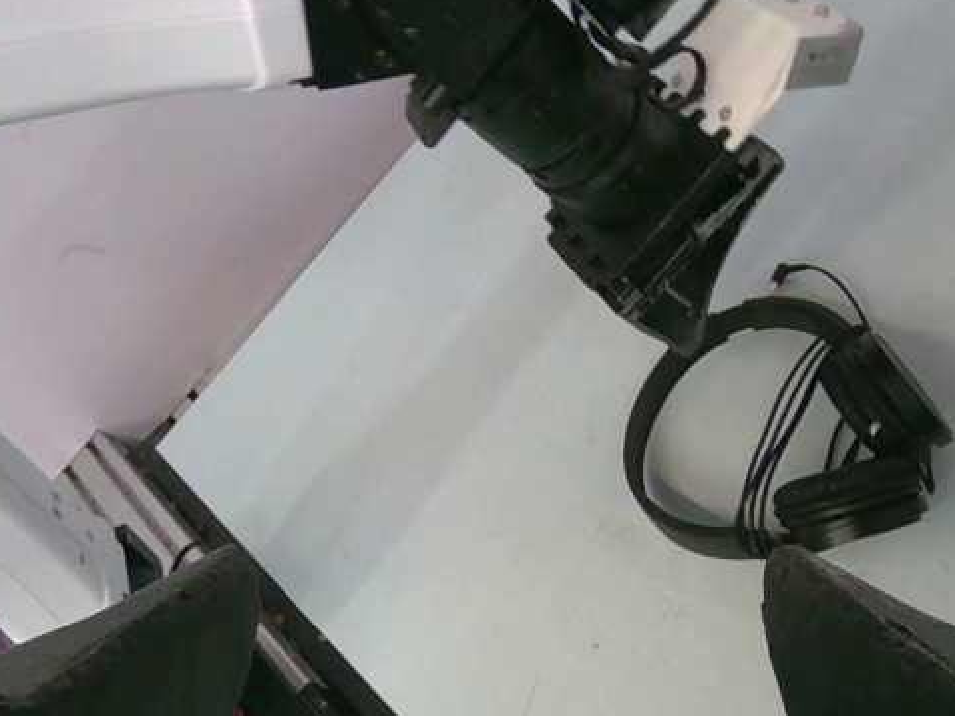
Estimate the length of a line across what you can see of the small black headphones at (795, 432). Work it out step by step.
True size ≈ 14.2 cm
Endpoints: (665, 532), (896, 356)
Size in pixels = sqrt((896 - 665)^2 + (532 - 356)^2) = 290 px
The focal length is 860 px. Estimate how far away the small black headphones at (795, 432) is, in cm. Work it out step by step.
Depth = focal length * true size / size in pixels = 860 * 14.2 / 290 = 42.1 cm
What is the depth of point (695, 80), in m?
0.362
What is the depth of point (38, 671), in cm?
9.2
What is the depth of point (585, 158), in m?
0.348
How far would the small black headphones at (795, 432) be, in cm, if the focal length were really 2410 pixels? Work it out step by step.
Depth = focal length * true size / size in pixels = 2410 * 14.2 / 290 = 118.0 cm
